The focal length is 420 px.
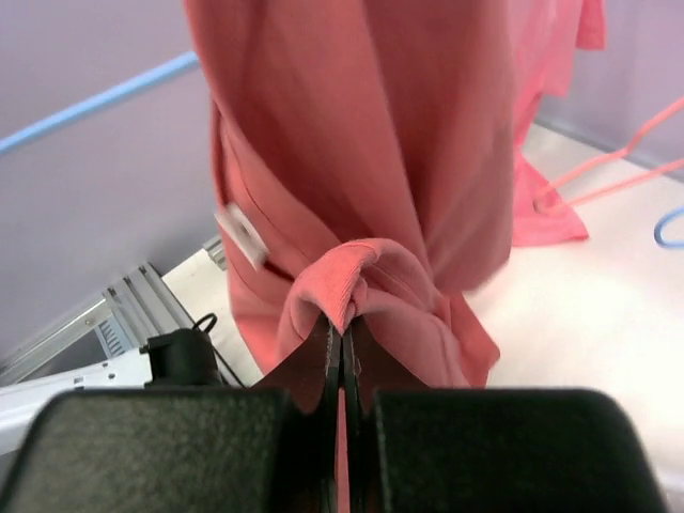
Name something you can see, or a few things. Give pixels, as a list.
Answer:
- t-shirt [364, 140]

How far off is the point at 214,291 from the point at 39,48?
38.5 centimetres

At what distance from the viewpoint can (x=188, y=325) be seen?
0.638m

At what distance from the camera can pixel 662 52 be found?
0.603 metres

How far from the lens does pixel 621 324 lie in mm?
544

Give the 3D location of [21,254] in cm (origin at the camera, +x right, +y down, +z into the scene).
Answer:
(-45.8, -0.9, 58.5)

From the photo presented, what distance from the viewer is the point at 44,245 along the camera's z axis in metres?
0.598

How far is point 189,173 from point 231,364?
315 millimetres

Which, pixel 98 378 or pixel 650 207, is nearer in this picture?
pixel 98 378

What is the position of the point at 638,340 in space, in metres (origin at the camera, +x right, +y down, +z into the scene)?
(0.373, 0.101, 0.528)

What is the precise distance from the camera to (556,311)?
0.570m

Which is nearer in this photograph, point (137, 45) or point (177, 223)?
point (137, 45)

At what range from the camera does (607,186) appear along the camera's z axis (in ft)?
2.270

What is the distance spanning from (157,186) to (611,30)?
2.435 ft

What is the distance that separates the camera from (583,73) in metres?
0.705

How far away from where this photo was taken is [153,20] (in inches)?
20.20

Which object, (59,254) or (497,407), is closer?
(497,407)

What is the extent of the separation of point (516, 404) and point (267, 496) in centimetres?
2.1
